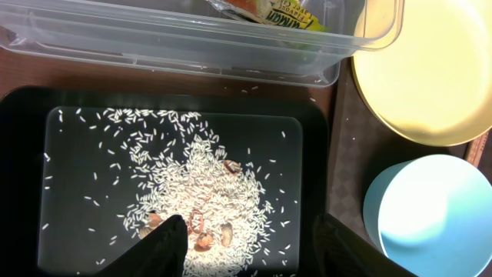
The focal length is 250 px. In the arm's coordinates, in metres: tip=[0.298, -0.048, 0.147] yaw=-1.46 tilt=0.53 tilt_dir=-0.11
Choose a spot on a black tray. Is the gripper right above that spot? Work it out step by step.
Black tray: pixel (231, 114)
Going straight down, the gripper lands at: (227, 182)
Gap right in the image ≈ 0.003 m
Gap up in the image ≈ 0.067 m
Image right, in the arm's axes = (cos(yaw), sin(yaw)) = (cos(-1.46), sin(-1.46)) = (0.111, -0.994)
Image up, in the arm's axes = (-sin(yaw), cos(yaw)) = (0.994, 0.111)
Move = gap right × image right + gap up × image up = 0.003 × (0.111, -0.994) + 0.067 × (0.994, 0.111) = (0.067, 0.004) m
New position = tip + move = (0.298, -0.048) + (0.067, 0.004) = (0.365, -0.044) m
Length of the move = √(0.067² + 0.004²) = 0.067 m
Lined up (within 0.02 m)? 0.067 ≥ 0.02, so no
